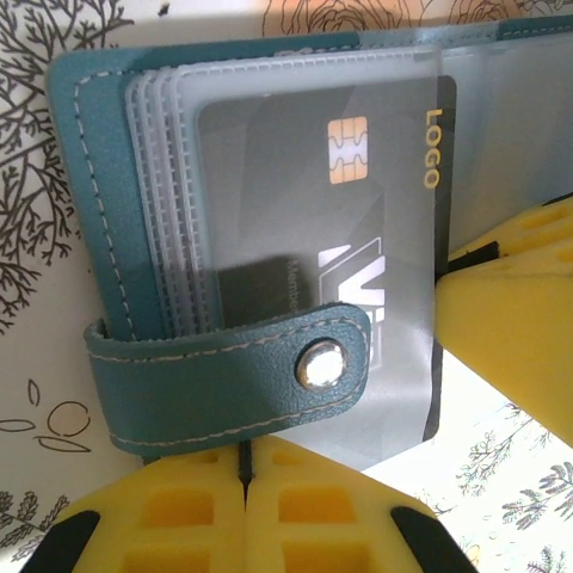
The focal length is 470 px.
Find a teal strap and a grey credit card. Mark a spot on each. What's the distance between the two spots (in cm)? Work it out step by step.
Teal strap: pixel (208, 383), depth ≈ 7.4 cm
Grey credit card: pixel (326, 239), depth ≈ 8.7 cm
Gap in the image plane ≈ 3.2 cm
Depth gap = 8.7 − 7.4 = 1.3 cm
Distance = √(gap in the image plane² + depth gap²) = √(3.2² + 1.3²) = 3.5 cm
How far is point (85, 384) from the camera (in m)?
0.084
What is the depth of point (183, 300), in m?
0.077
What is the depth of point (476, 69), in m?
0.096
